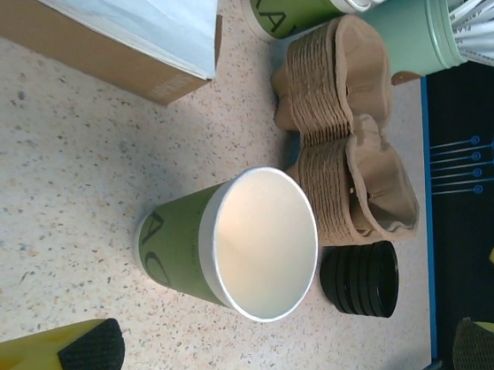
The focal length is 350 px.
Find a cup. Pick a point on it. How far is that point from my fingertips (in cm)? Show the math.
Where the fingertips would meet: pixel (287, 338), depth ≈ 9.3 cm
Cup: pixel (235, 245), depth ≈ 25.4 cm
Ahead = object depth − fingertip depth = 25.4 − 9.3 = 16.1 cm
Right of the fingertips ≈ -3.7 cm
Down from the fingertips ≈ -0.9 cm
Total distance = √(ahead² + right² + down²) = √(16.1² + (-3.7)² + (-0.9)²) = 16.5 cm
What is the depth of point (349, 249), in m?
0.410
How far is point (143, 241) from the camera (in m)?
0.229
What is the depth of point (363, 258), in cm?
39.4
